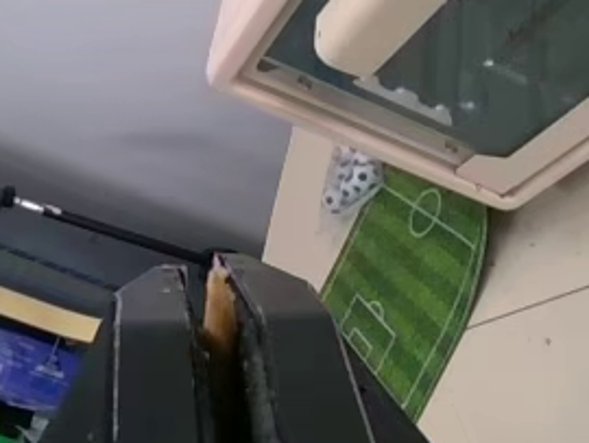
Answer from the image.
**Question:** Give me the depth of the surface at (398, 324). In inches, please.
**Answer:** 22.9 inches

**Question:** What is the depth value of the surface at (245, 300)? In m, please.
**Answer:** 0.082 metres

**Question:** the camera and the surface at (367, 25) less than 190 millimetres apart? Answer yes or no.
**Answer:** no

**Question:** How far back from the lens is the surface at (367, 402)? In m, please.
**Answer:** 0.071 metres

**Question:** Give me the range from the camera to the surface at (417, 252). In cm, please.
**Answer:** 59.1 centimetres

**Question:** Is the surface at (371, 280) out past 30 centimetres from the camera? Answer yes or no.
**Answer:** yes

